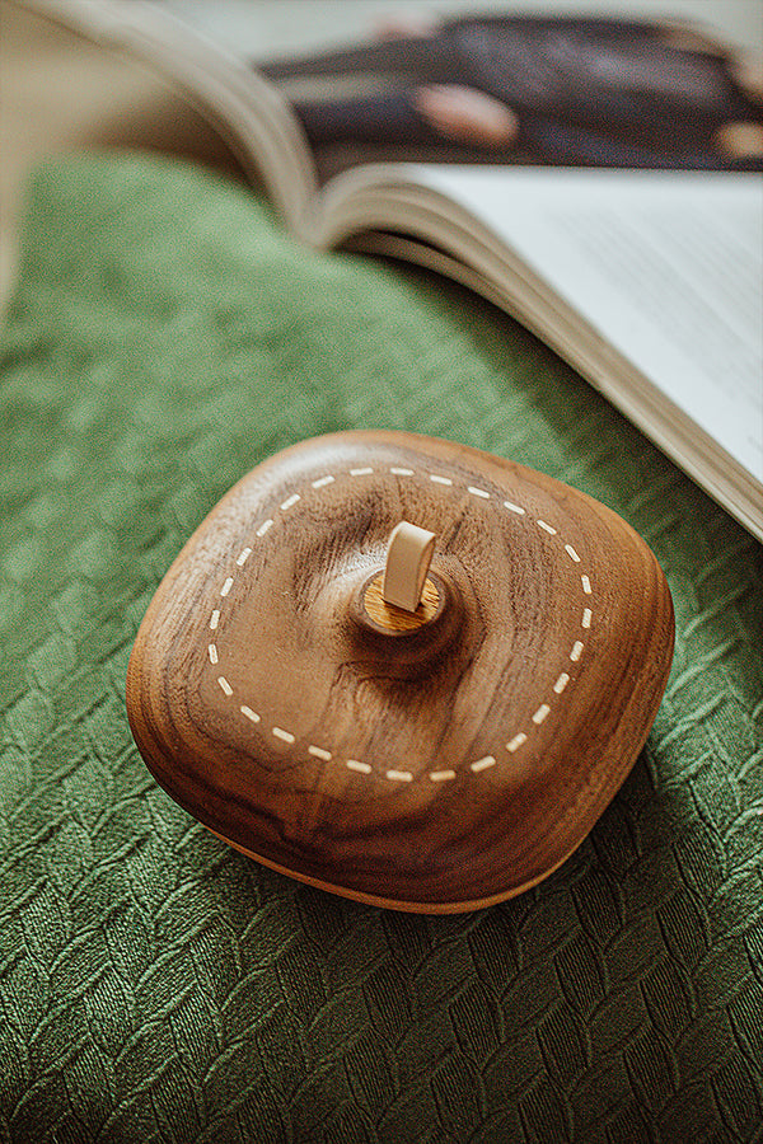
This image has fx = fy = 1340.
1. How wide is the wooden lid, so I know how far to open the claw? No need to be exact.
5 inches
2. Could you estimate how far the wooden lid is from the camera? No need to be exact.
11 inches
